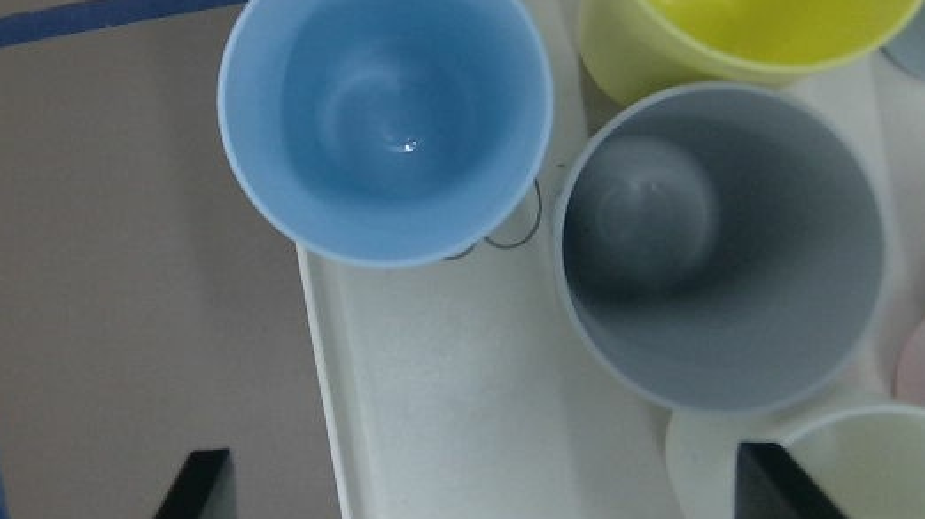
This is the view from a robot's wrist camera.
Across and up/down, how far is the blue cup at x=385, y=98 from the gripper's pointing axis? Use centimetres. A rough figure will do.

left: 2 / up: 7

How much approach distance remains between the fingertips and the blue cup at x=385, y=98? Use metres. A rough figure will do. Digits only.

0.11

